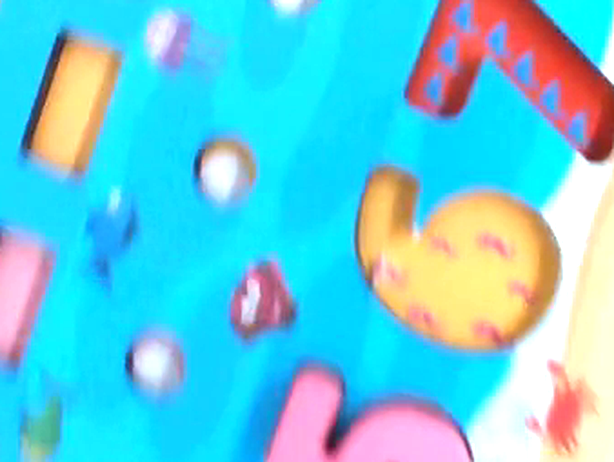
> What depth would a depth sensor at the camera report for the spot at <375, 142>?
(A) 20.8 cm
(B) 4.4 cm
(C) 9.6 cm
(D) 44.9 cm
(A)
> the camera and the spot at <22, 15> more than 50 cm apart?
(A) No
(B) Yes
(A)
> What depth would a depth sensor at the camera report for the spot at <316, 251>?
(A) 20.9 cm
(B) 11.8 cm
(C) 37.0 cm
(A)
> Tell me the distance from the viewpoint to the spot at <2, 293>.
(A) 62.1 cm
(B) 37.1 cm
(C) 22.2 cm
(C)
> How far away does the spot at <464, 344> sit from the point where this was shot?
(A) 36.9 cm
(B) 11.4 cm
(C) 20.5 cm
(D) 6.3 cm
(C)
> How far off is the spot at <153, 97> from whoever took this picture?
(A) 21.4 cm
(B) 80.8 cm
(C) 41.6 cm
(A)
